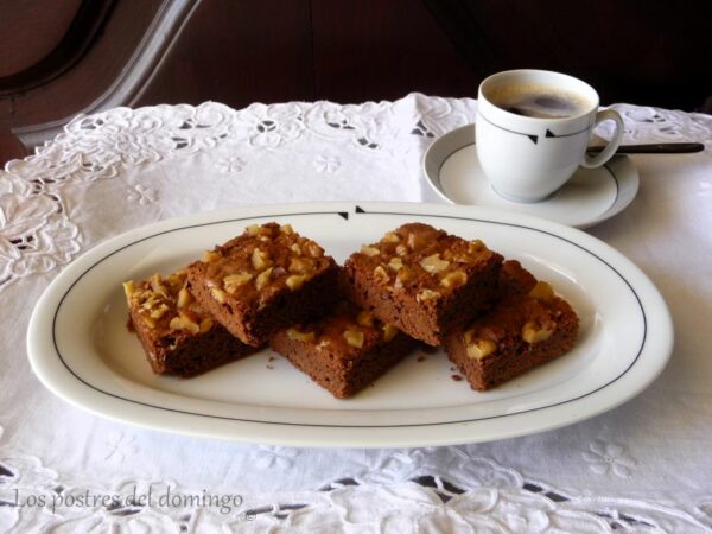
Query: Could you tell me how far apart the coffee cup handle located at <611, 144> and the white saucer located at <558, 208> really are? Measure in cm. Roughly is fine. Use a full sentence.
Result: In the real scene, the coffee cup handle located at <611, 144> and the white saucer located at <558, 208> are separated by 5 cm, point to point.
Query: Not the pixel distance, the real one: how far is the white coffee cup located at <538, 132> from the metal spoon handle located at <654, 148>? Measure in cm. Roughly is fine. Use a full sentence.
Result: The Euclidean distance from the white coffee cup located at <538, 132> to the metal spoon handle located at <654, 148> measures 9 cm.
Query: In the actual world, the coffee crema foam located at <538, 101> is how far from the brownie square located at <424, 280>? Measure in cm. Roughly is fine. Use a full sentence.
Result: A straight line from the coffee crema foam located at <538, 101> to the brownie square located at <424, 280> would be 16 cm long.
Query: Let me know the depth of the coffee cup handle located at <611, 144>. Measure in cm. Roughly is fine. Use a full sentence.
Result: The distance between the lens and the coffee cup handle located at <611, 144> is 58 cm.
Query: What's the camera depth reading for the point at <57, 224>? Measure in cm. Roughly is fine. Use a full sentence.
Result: The camera's distance to the point at <57, 224> comes out to 55 cm.
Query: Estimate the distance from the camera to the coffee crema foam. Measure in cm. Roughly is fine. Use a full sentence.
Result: As far as I can tell, the coffee crema foam is 58 cm from the camera.
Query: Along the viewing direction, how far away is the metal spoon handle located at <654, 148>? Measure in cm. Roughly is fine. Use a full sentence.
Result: The depth at the metal spoon handle located at <654, 148> is 60 cm.
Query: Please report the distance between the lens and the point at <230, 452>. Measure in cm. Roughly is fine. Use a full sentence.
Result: The point at <230, 452> lies at roughly 44 cm from the camera.
